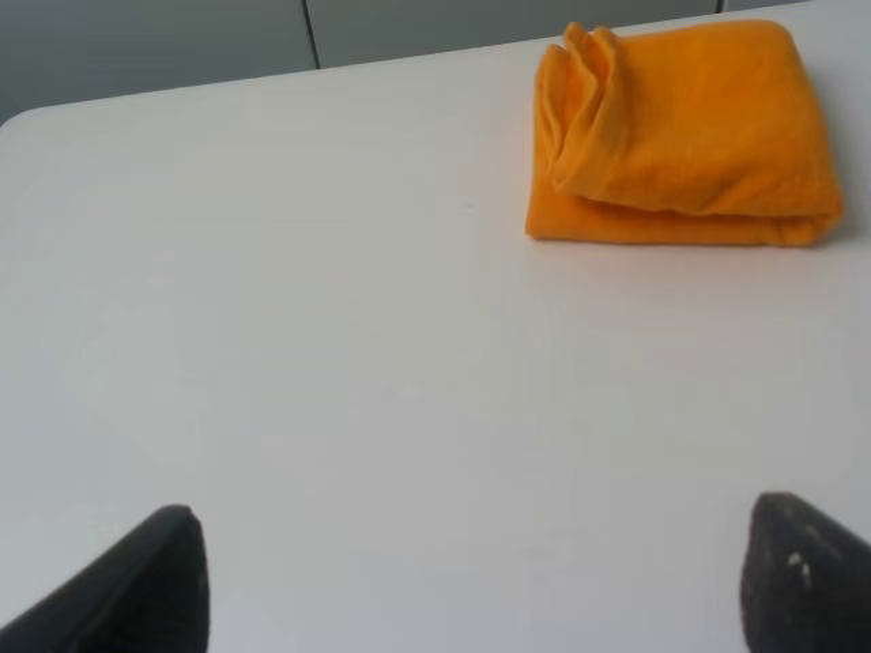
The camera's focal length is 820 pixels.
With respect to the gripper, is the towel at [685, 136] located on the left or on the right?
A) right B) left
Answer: A
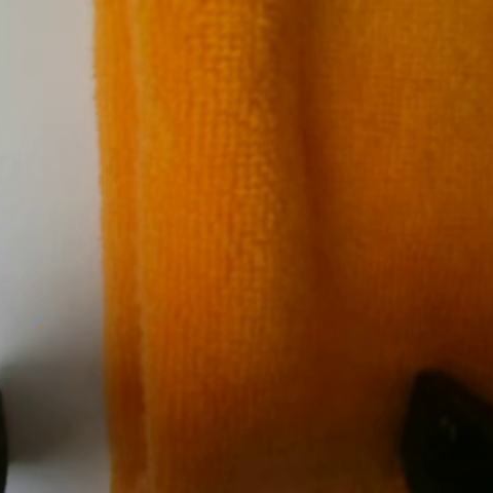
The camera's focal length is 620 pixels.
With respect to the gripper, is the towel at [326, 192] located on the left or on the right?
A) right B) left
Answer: A
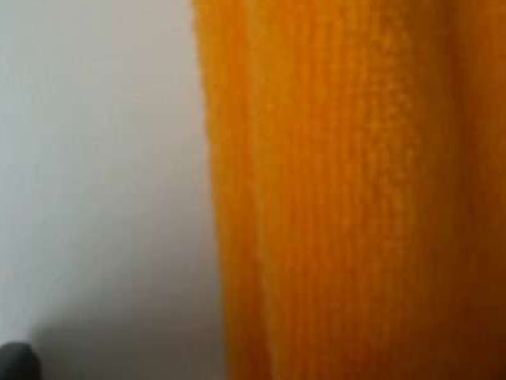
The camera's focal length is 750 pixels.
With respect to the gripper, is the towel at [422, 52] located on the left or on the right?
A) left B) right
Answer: B
